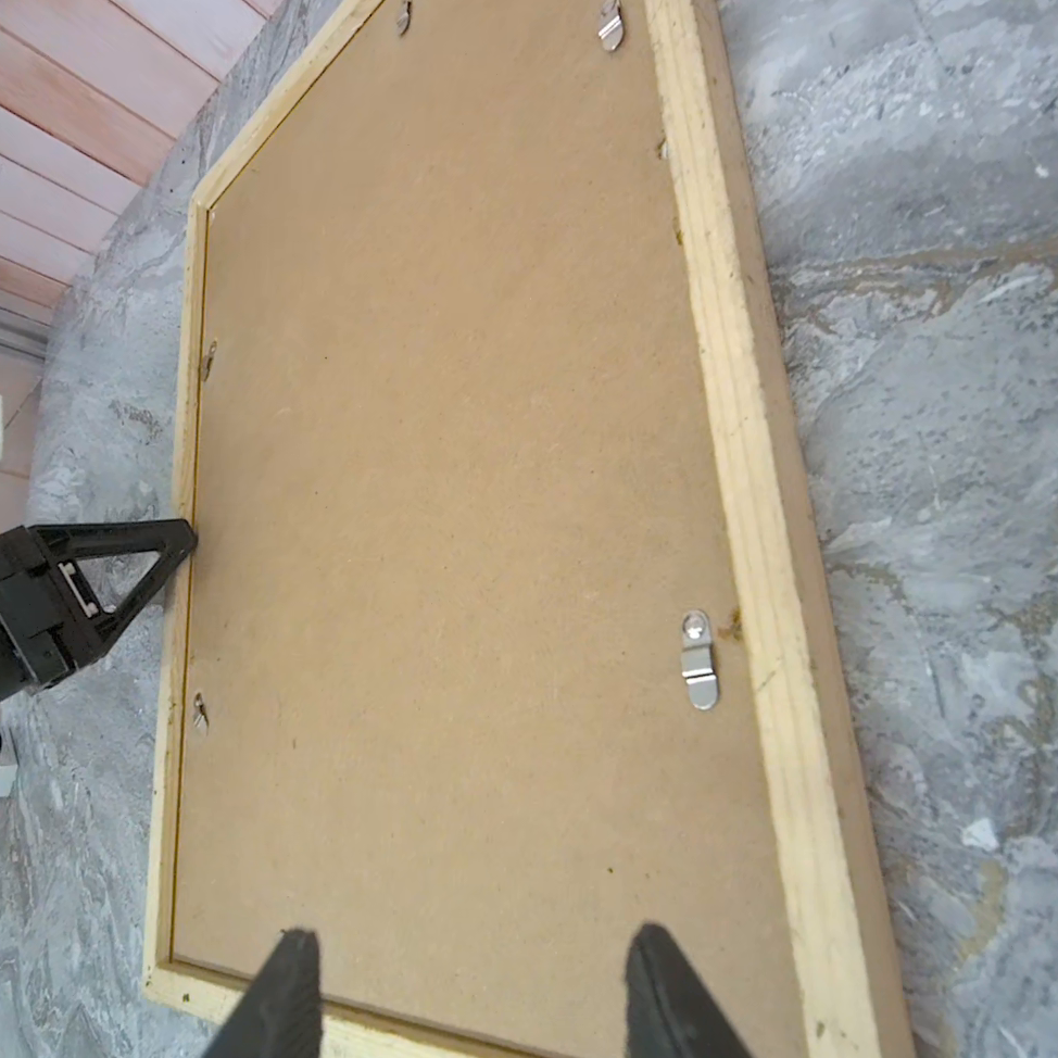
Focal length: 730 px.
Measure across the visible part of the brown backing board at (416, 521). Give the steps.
True size ≈ 41.5 cm
Opposite edges: (343, 48), (497, 1041)
Size in pixels = √((497 − 343)² + (1041 − 48)²) = 1005 px
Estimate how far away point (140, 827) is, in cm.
42.5
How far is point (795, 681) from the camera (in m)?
0.164
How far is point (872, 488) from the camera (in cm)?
17.3
